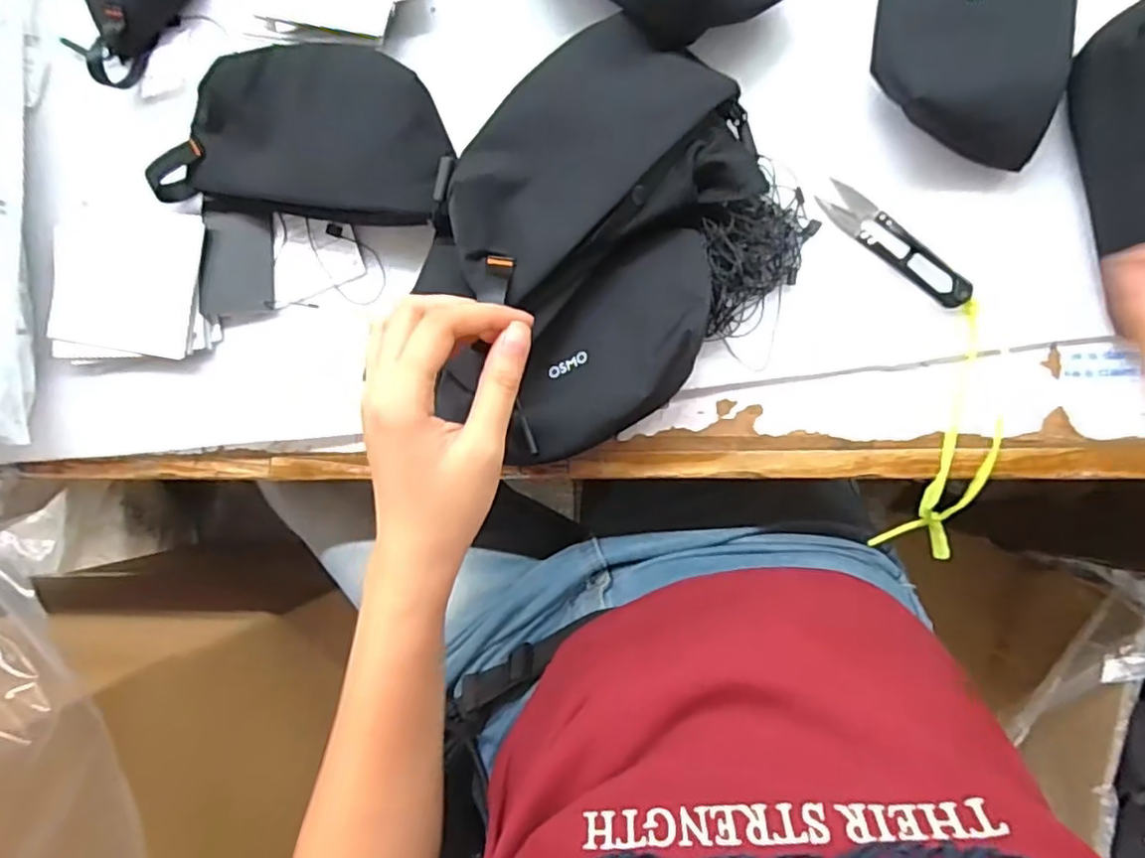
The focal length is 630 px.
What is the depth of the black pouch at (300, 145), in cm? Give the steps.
Edges: (148, 166), (444, 197)
True span ≈ 19.1 cm
Apparent span = √((444 − 148)² + (197 − 166)²) = 298 px
Depth = focal length × true span / apparent span = 630 × 19.1 / 298 = 40.4 cm
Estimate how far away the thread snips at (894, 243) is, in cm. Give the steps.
Edges: (816, 195), (958, 308)
True span ≈ 10.5 cm
Apparent span = √((958 − 816)² + (308 − 195)²) = 181 px
Depth = focal length × true span / apparent span = 630 × 10.5 / 181 = 36.5 cm
